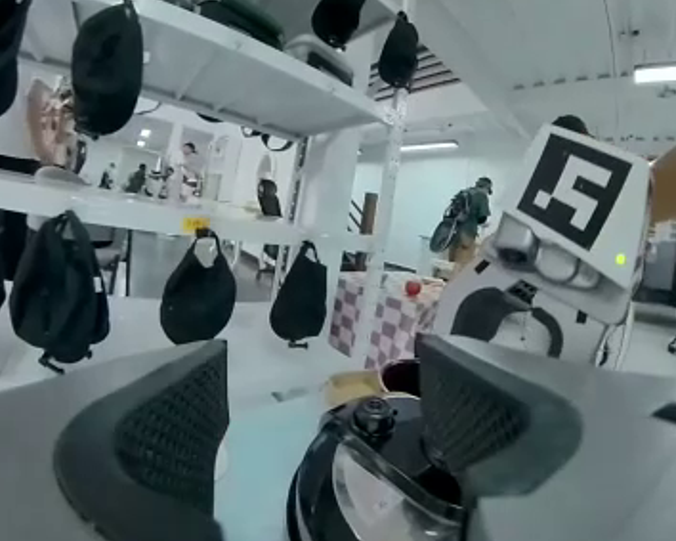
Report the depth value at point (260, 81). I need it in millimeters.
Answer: About 665 mm
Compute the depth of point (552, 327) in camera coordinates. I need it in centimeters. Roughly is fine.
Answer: About 16 cm
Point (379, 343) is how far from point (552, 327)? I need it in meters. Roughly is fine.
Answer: About 1.22 m
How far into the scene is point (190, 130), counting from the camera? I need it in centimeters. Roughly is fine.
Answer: About 459 cm
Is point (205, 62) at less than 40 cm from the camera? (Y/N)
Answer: N
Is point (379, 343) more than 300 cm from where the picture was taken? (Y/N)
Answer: N
